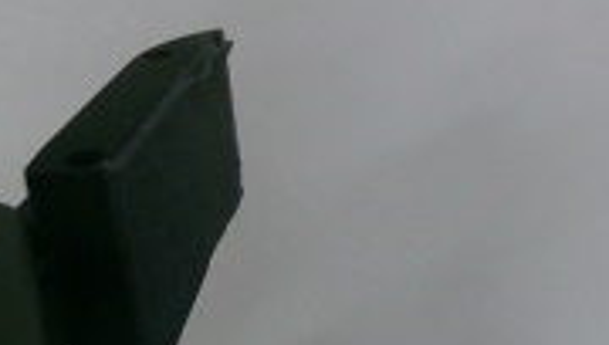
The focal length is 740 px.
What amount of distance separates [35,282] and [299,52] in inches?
5.30

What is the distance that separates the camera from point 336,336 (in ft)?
0.549

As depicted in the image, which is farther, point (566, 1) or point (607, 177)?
point (566, 1)

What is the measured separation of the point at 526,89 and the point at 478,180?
3.1cm

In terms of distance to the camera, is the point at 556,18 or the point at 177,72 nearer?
the point at 177,72

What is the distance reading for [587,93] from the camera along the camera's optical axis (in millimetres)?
193

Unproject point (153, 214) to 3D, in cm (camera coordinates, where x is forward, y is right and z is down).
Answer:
(8.4, -1.6, 0.4)

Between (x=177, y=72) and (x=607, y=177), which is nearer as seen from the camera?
(x=177, y=72)

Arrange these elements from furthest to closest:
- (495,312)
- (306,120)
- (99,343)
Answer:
1. (306,120)
2. (495,312)
3. (99,343)

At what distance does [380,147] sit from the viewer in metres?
0.186

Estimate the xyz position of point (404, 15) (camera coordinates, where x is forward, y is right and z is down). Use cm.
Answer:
(20.3, 2.8, -4.4)

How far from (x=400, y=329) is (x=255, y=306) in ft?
0.108

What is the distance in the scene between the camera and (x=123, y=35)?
199 millimetres

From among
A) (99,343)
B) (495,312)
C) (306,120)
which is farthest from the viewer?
(306,120)

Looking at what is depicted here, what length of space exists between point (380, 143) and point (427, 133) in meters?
0.013

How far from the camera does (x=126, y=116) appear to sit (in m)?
0.085

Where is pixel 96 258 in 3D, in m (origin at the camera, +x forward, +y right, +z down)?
(0.079, -0.021, 0.008)

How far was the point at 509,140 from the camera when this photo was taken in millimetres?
187

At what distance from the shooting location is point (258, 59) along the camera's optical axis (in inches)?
7.75

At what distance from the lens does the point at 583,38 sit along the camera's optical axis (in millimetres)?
200

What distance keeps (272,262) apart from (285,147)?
0.029 m

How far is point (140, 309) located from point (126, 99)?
2.4cm

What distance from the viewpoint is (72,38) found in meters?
0.199
